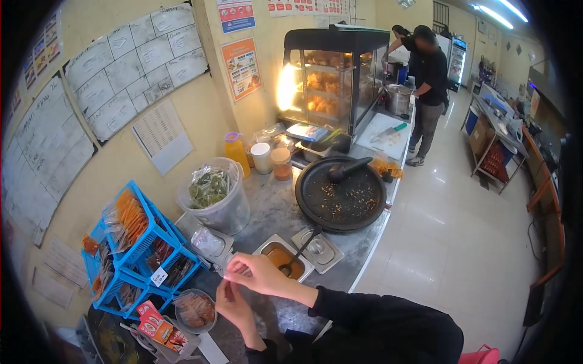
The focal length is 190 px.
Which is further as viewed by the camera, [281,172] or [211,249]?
[281,172]

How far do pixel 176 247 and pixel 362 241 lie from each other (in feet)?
2.11

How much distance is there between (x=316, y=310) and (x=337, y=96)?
0.85m

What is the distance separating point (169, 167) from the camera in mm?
746

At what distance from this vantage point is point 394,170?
82.6 cm

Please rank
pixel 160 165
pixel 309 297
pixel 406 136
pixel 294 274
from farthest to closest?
pixel 406 136, pixel 160 165, pixel 294 274, pixel 309 297

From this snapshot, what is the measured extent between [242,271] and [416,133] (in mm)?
2286

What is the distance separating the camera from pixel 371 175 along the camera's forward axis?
77.2cm

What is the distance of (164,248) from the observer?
1.547 feet

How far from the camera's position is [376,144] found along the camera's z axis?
0.98 meters

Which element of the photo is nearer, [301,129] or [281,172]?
[281,172]

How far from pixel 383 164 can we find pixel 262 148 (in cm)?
57.8

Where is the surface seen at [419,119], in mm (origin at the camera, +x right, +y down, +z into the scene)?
(1422, -663, 1571)

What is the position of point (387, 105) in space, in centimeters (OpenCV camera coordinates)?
(80.9, -61.5, 128.1)

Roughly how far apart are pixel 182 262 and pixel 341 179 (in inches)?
28.76

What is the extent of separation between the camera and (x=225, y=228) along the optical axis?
0.68m

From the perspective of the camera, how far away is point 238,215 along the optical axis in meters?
0.67

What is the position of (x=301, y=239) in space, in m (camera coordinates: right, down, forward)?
(0.053, 0.215, 0.663)

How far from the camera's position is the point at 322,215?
682mm

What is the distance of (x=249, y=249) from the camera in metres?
0.67

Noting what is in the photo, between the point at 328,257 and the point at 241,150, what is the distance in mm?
574

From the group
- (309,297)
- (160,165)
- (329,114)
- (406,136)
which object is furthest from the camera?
(406,136)

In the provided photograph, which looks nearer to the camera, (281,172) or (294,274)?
(294,274)
